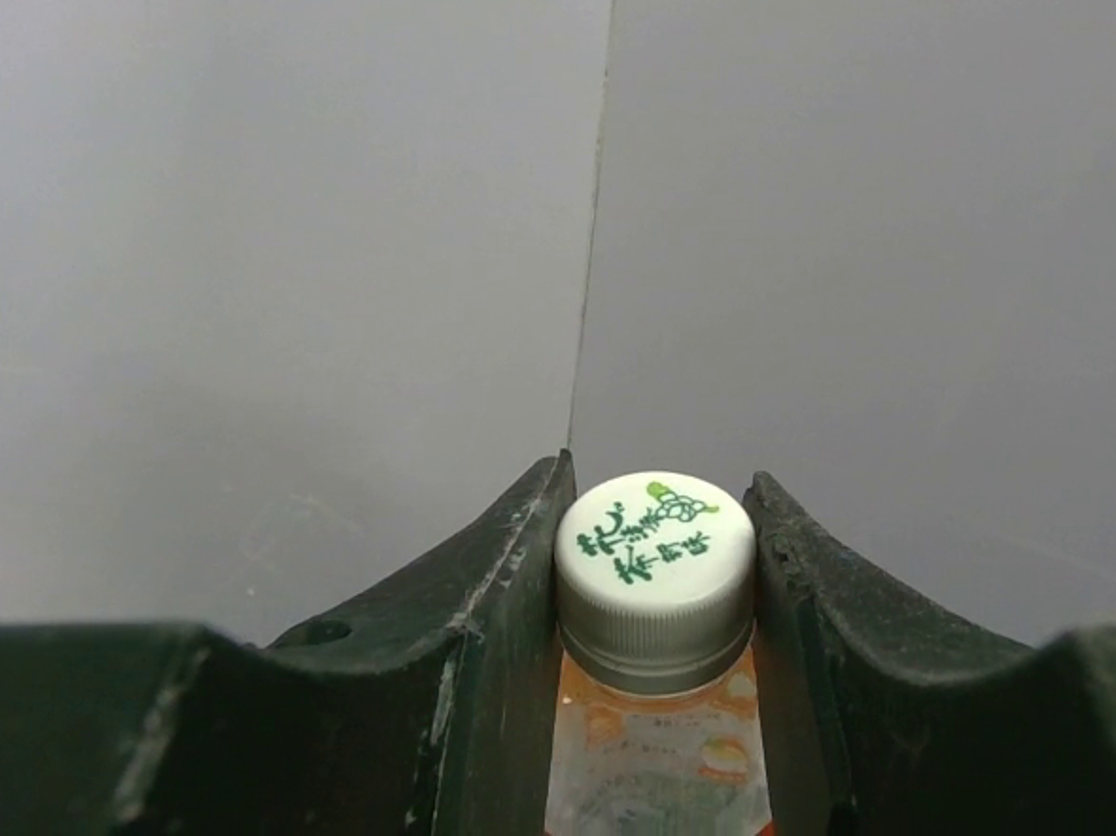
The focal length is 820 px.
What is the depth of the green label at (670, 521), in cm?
11.9
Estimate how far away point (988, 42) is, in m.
0.324
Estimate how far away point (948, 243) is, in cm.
35.4
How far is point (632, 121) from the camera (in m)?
0.387
